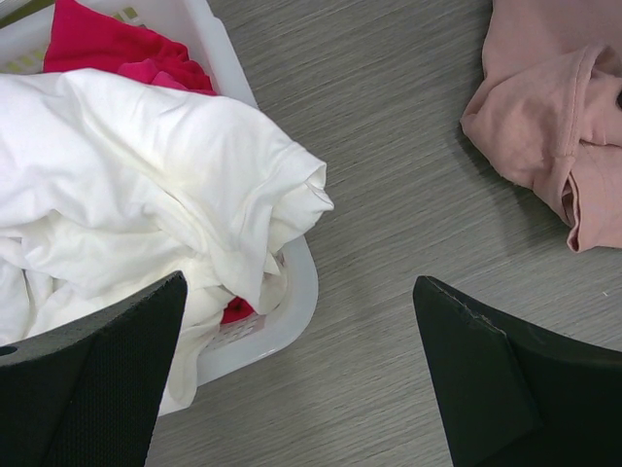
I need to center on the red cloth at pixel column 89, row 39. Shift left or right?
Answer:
Left.
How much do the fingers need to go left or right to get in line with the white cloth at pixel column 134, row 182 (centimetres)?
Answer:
9.1 cm to the left.
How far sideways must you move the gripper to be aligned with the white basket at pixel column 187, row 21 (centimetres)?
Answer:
8.0 cm to the left.
